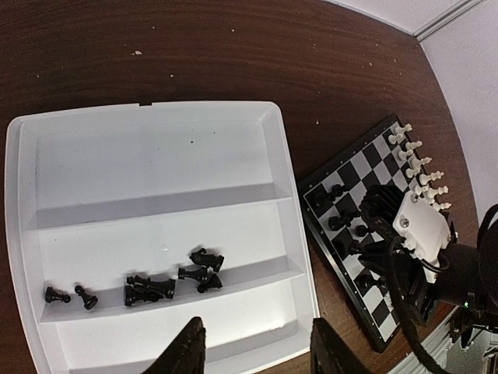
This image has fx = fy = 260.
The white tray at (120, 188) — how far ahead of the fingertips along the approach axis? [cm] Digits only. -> 15
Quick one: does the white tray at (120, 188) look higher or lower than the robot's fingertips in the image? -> higher
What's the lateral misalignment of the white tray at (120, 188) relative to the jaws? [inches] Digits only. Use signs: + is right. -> -5
